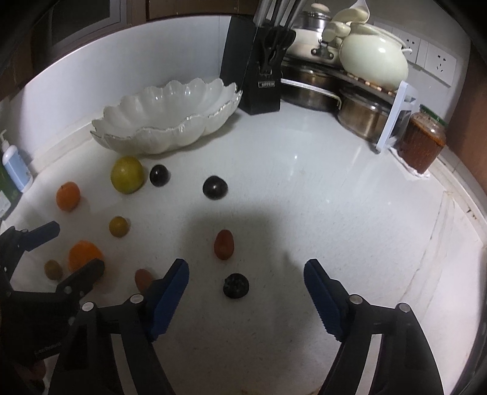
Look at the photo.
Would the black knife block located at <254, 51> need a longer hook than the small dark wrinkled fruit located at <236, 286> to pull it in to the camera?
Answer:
yes
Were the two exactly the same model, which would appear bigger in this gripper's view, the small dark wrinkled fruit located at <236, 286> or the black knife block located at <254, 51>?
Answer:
the small dark wrinkled fruit
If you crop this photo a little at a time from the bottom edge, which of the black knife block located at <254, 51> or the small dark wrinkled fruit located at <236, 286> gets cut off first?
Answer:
the small dark wrinkled fruit
